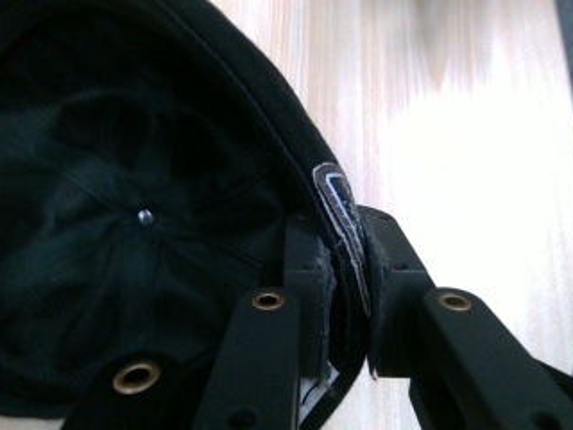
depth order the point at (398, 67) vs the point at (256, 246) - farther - The point at (398, 67)
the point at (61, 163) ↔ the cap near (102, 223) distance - 1.3 inches
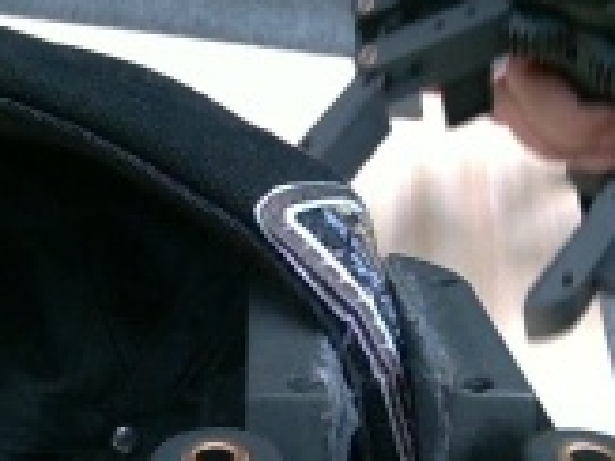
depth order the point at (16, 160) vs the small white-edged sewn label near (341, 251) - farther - The point at (16, 160)
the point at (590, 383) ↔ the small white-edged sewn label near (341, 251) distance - 10.4 inches
